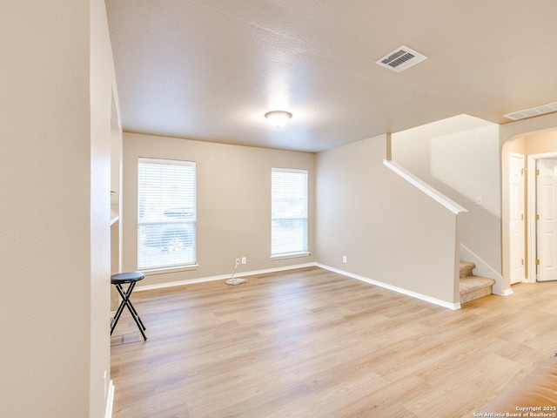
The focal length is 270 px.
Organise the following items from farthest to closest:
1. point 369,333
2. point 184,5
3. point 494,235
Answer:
point 494,235
point 369,333
point 184,5

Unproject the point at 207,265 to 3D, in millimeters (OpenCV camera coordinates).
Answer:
(-1292, 1023, 4848)

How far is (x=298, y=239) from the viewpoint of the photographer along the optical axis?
595 centimetres

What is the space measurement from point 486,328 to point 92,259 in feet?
12.2

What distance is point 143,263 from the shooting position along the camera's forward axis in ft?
14.3

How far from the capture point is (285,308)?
3543mm

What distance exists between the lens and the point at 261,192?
541 centimetres

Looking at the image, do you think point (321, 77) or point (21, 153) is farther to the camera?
point (321, 77)

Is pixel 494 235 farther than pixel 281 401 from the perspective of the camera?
Yes

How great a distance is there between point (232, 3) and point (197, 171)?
3434 millimetres

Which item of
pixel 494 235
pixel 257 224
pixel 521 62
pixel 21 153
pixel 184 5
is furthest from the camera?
pixel 257 224

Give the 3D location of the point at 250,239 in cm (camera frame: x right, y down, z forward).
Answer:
(-56, 61, 528)

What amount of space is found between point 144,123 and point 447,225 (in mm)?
4463

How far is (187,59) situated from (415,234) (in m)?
3.70

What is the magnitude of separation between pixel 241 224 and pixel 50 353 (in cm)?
431

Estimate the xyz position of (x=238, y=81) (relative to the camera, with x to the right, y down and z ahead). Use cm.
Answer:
(-39, -123, 256)

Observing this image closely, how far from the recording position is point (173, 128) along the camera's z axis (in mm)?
4062

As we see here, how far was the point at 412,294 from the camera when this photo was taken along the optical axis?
4004mm

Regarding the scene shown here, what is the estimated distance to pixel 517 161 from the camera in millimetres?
4590

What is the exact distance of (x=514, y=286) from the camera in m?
4.45

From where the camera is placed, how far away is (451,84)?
2615 millimetres

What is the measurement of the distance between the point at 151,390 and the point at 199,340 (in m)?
0.75

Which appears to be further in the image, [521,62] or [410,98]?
[410,98]
